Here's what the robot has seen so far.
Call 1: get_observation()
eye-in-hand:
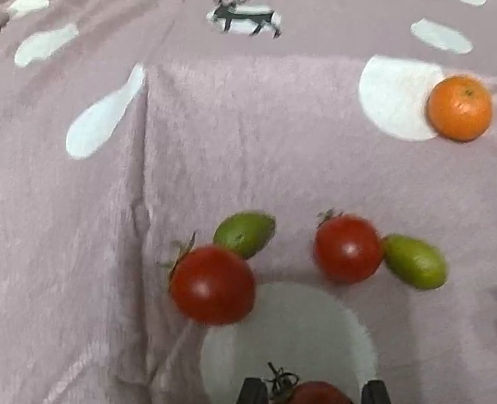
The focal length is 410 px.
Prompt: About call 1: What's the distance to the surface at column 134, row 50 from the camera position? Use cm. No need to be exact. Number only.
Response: 30

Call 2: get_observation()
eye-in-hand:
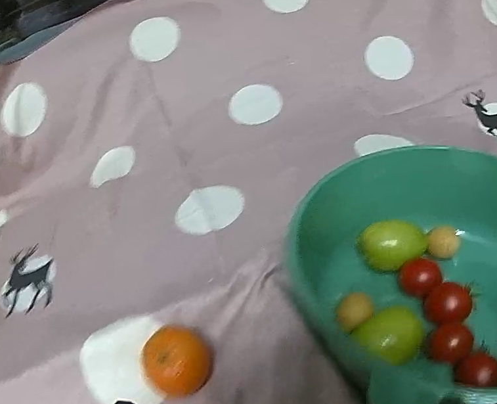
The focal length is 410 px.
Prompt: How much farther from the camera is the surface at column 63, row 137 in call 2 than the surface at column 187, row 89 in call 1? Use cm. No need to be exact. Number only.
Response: 29

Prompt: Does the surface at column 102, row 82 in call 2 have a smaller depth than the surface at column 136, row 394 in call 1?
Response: No.

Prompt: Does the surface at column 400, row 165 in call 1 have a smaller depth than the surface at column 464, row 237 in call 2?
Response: Yes.

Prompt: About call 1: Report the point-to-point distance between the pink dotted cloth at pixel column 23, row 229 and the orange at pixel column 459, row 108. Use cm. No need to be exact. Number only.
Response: 26

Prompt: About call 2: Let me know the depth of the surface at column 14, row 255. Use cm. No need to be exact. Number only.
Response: 40

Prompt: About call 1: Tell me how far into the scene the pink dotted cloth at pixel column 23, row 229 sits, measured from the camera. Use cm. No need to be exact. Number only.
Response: 19

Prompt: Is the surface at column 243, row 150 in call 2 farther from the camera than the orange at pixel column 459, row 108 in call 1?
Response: Yes.

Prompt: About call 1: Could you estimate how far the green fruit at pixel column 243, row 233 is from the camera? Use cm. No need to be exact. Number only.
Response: 17

